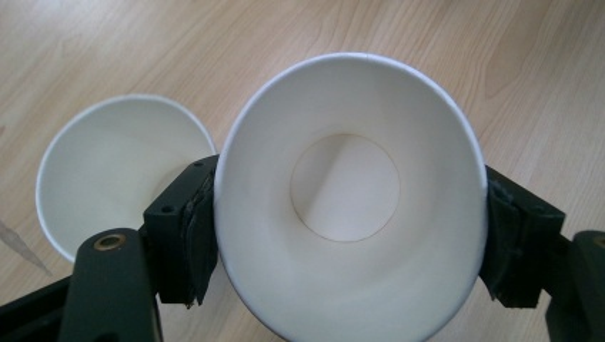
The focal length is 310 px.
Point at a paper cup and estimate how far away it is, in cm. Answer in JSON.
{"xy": [350, 193], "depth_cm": 13.5}
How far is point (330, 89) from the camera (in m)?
0.096
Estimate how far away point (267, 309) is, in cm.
8.2
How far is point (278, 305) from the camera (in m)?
0.086
